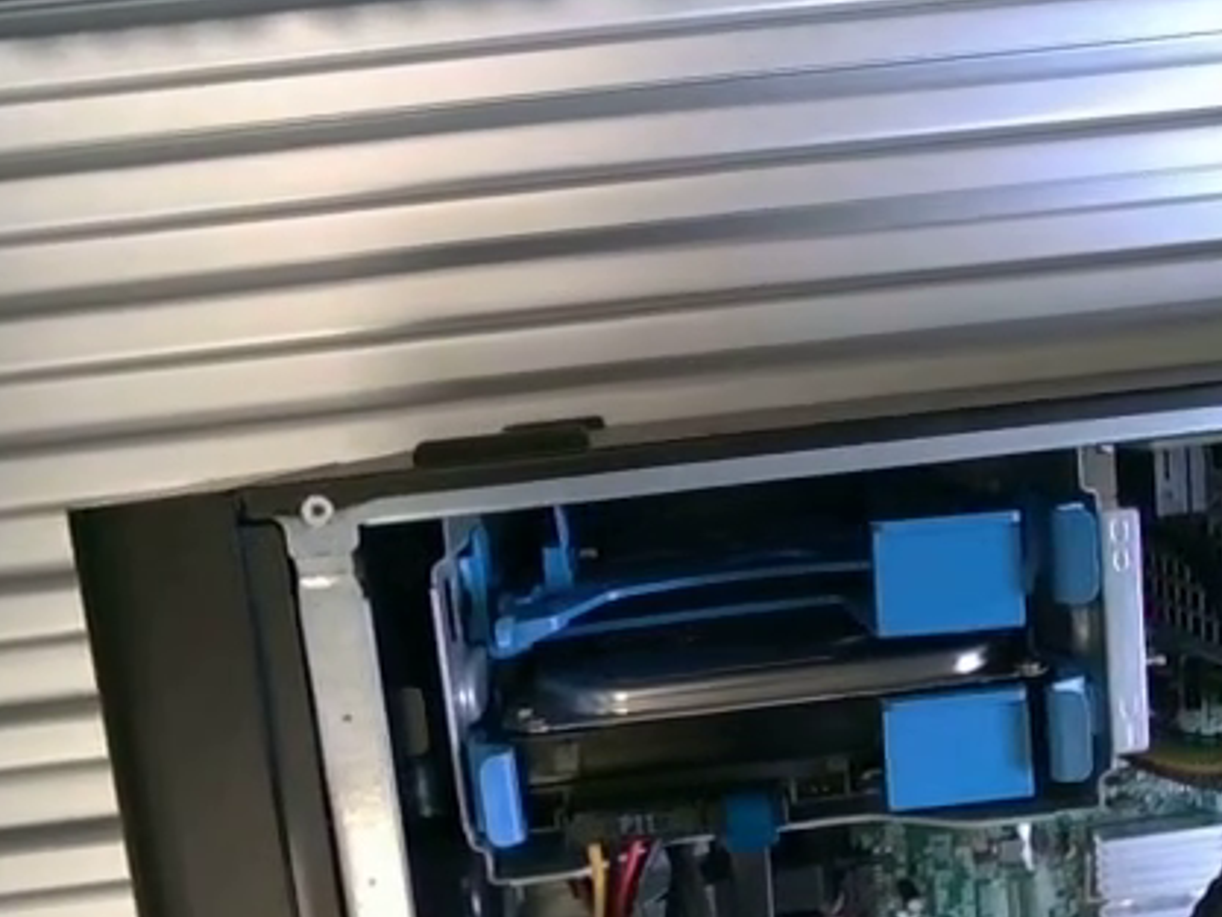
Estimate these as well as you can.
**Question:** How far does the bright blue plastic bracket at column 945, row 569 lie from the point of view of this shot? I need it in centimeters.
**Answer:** Roughly 20.2 centimeters.

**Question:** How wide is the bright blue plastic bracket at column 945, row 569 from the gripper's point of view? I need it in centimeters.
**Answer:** Roughly 2.7 centimeters.

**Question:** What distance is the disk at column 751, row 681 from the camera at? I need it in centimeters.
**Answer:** Roughly 21.2 centimeters.

